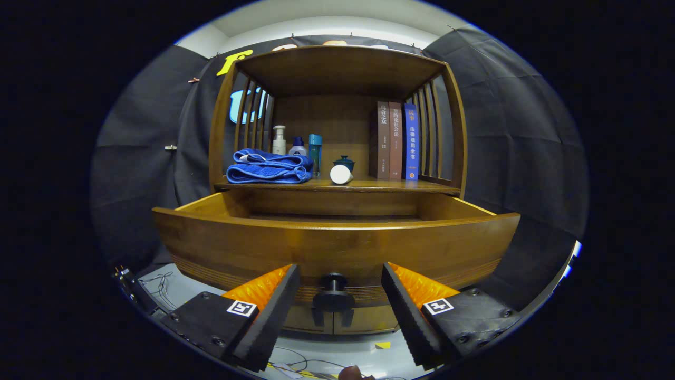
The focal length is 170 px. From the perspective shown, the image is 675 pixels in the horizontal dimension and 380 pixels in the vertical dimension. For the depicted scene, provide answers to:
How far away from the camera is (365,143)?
615mm

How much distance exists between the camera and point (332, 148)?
62.0cm

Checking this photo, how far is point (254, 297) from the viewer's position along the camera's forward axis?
0.265 feet

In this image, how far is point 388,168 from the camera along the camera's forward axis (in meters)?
0.479

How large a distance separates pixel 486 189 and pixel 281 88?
1053 mm

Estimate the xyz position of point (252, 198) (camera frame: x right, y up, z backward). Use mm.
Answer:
(-229, -3, -406)

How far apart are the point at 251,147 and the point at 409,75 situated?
0.546 meters

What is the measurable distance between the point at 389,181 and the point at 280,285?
0.363 metres

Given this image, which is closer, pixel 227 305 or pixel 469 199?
pixel 227 305

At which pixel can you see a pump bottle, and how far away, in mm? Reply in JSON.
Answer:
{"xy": [279, 140], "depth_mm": 486}

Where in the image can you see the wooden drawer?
(337,245)

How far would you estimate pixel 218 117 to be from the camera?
0.263 metres

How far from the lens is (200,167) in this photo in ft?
2.890

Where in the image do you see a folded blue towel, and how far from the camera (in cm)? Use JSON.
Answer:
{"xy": [270, 167], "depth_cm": 32.3}

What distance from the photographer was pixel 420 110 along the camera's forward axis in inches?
17.84

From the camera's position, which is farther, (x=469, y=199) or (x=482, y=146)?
(x=469, y=199)

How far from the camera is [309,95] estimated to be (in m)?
0.569

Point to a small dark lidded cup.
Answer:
(345, 162)

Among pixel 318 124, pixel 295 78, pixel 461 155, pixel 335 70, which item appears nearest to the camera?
pixel 461 155

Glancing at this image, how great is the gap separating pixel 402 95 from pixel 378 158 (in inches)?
13.92

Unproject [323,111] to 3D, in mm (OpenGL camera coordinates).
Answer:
(-69, 377, -587)
